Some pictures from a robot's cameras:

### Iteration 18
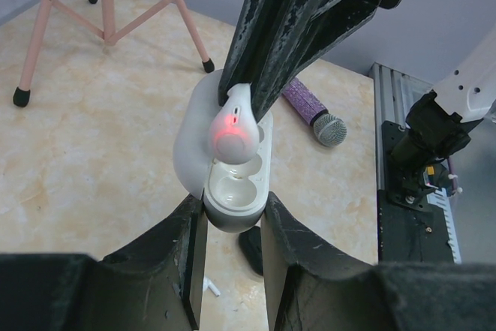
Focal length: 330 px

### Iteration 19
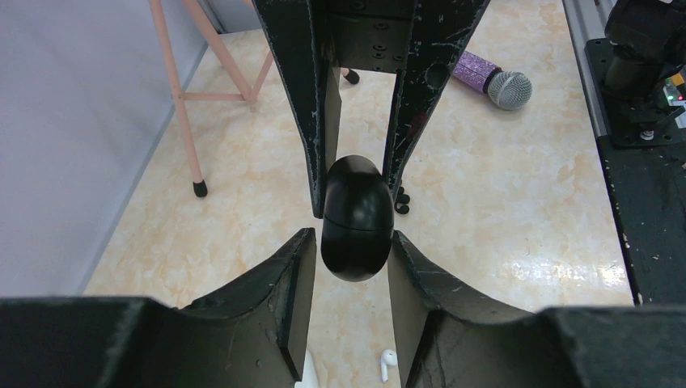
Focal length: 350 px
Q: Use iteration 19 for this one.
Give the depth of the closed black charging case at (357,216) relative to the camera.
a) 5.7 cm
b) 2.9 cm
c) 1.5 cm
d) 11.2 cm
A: d
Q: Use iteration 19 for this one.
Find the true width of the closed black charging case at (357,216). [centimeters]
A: 2.4 cm
